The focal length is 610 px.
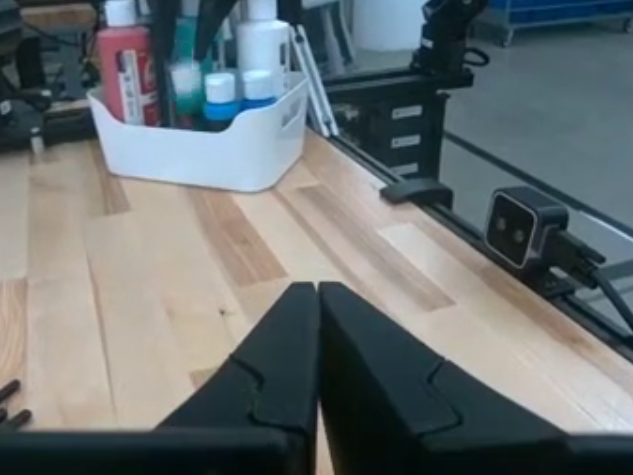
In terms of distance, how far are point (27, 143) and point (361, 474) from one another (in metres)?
0.70

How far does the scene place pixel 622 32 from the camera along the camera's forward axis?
532.7 centimetres

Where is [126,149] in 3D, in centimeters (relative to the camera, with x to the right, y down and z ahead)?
(-18.4, -8.5, 57.3)

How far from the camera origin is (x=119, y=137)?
56.9 cm

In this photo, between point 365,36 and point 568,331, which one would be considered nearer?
point 568,331

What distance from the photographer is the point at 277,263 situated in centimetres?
45.2

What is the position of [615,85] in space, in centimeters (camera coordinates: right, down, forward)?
(192.6, -99.0, 403.2)

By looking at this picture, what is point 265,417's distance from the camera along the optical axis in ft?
0.20

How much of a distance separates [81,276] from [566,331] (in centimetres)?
32.7

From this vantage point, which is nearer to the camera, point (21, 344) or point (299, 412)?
point (299, 412)

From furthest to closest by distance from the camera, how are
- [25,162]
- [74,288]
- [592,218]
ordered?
[592,218], [25,162], [74,288]

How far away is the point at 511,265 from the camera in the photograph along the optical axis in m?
0.43

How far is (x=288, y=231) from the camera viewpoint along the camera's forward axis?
49.4 centimetres

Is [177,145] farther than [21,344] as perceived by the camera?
Yes

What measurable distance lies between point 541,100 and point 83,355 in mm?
3827

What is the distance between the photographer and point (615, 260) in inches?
82.94

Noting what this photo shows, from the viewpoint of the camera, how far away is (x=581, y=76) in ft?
13.90

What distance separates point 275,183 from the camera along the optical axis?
577 millimetres

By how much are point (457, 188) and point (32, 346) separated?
2.39 metres

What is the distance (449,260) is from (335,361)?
1.244 feet

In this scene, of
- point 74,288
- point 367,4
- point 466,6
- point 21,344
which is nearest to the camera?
point 21,344

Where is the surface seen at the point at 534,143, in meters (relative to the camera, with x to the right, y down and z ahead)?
(1.080, -0.472, 3.104)

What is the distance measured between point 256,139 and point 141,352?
0.24 metres
